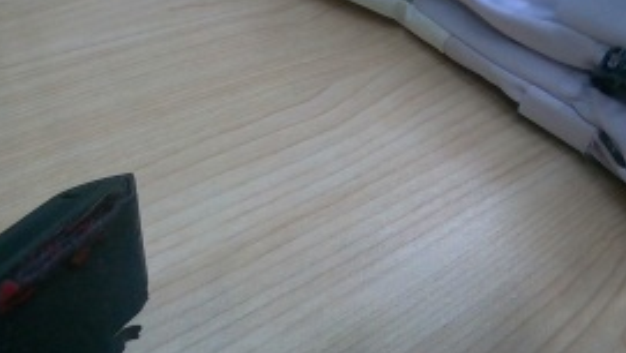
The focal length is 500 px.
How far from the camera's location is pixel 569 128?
15.6 cm

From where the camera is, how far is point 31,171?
0.171 metres

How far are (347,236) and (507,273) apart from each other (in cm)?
4.5

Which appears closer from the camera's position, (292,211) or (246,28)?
(292,211)

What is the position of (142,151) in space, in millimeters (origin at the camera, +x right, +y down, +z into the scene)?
(-58, -9, 175)

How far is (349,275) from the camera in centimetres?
13.6

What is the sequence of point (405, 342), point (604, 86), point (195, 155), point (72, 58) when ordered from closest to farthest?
point (405, 342), point (604, 86), point (195, 155), point (72, 58)

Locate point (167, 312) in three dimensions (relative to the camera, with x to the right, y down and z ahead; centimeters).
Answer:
(-3.7, 3.5, 13.2)

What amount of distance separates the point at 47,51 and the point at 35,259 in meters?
0.190

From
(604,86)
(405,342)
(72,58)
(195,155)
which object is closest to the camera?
(405,342)

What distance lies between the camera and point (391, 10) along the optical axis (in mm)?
209

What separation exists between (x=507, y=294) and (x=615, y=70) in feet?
0.217

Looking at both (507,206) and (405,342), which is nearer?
(405,342)

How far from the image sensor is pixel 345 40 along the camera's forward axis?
0.713 ft

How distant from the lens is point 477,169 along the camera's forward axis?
16.1cm

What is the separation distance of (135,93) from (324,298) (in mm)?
118

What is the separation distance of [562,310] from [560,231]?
0.026m

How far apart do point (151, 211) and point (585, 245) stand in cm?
12.8

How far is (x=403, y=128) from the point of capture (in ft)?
0.578

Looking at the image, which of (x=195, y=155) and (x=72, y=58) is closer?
(x=195, y=155)

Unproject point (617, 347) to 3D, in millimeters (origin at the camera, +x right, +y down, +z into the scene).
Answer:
(74, 42, 117)

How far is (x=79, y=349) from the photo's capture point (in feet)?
0.229

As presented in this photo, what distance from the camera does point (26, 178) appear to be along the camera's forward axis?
16.9 centimetres
